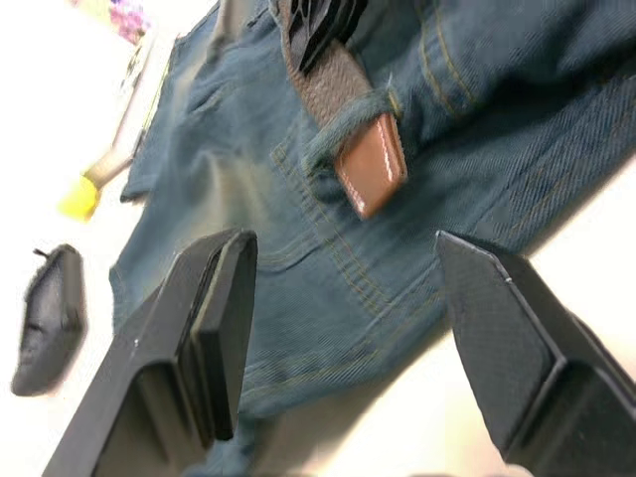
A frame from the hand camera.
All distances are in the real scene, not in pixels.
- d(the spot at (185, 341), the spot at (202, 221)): 214 millimeters
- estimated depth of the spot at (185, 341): 61 millimeters
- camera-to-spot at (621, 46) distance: 110 millimeters
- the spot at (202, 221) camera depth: 265 millimeters
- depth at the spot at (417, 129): 144 millimeters
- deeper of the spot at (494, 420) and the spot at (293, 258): the spot at (293, 258)
